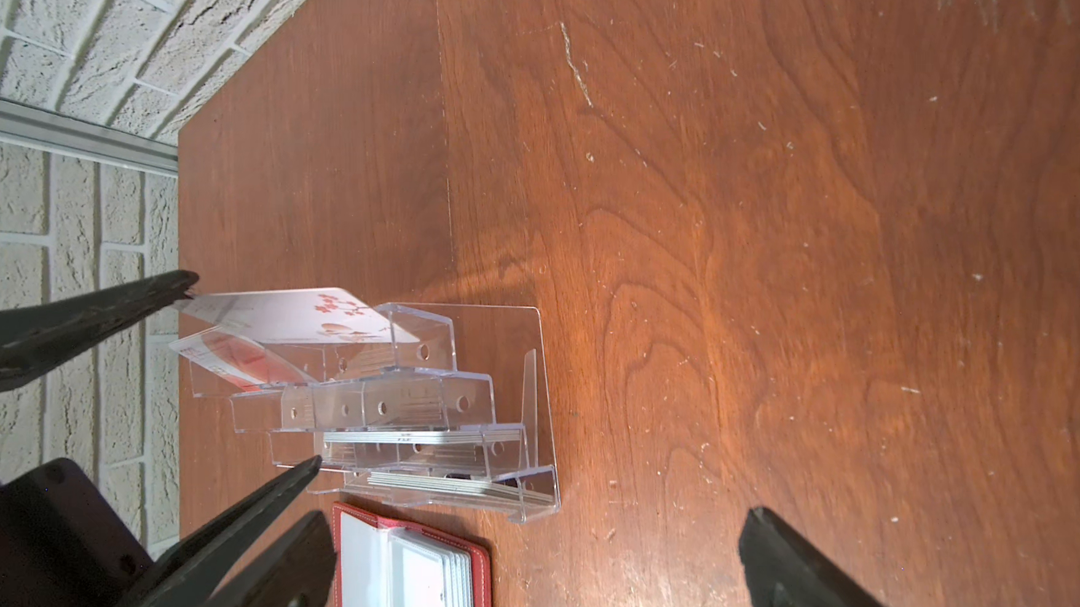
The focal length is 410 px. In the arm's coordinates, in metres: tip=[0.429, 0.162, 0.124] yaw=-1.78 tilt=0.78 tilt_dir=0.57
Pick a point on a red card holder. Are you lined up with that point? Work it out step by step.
Red card holder: at (482, 588)
Going straight down, the gripper lands at: (674, 425)
Offset right in the picture ≈ -0.110 m
Offset up in the picture ≈ -0.101 m
Picture right, in the arm's axes = (cos(yaw), sin(yaw)) = (cos(-1.78), sin(-1.78)) = (-0.208, -0.978)
Picture up, in the arm's axes = (-sin(yaw), cos(yaw)) = (0.978, -0.208)
Move = offset right × picture right + offset up × picture up = -0.110 × (-0.208, -0.978) + (-0.101) × (0.978, -0.208) = (-0.076, 0.129) m
Goal = tip + move = (0.429, 0.162) + (-0.076, 0.129) = (0.353, 0.291) m
Distance to move = √((-0.076)² + 0.129²) = 0.150 m
Lined up (within 0.02 m)? 0.150 ≥ 0.02, so no
